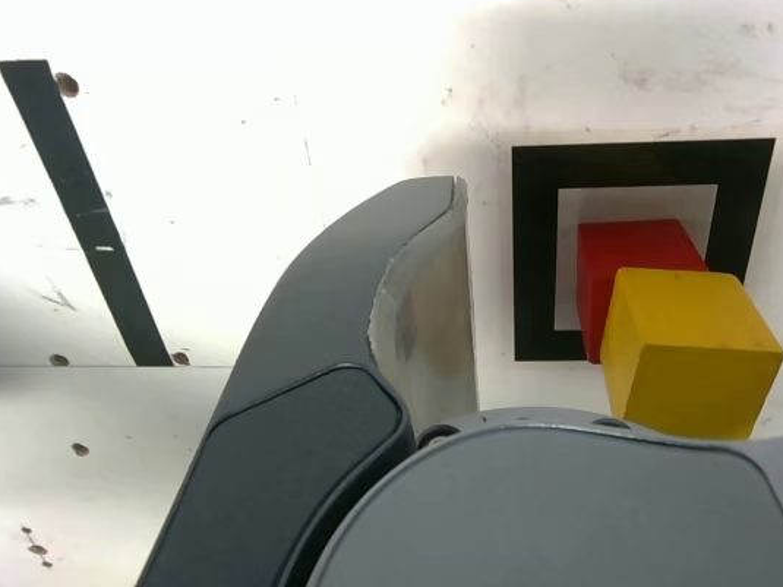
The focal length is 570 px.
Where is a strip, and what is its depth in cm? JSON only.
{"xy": [84, 223], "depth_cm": 24.5}
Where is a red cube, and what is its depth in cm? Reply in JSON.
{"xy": [632, 251], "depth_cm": 21.1}
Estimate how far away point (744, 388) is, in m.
0.167
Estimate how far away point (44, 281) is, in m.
0.262
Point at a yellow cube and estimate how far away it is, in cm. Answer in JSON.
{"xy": [691, 346], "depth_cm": 16.2}
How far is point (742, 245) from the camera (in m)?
0.232
